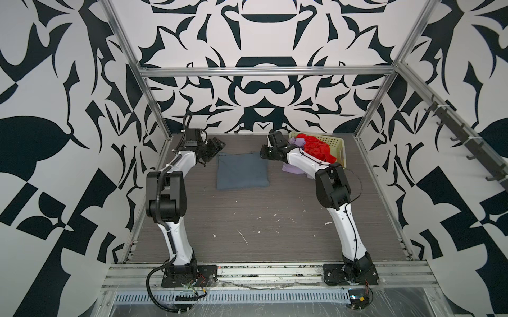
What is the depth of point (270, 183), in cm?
100.4
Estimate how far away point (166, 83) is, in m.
1.01
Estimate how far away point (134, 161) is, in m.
0.95
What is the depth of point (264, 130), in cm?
125.8
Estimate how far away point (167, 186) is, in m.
0.58
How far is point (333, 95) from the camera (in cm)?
107.7
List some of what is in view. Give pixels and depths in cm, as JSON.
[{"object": "aluminium frame", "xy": [131, 275], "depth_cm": 76.9}]
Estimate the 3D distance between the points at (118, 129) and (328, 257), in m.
1.01
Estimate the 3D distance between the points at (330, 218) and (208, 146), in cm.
57.0
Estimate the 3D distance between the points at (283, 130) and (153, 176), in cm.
88.0
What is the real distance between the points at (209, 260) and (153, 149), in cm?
68.4
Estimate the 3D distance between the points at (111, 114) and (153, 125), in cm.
34.1
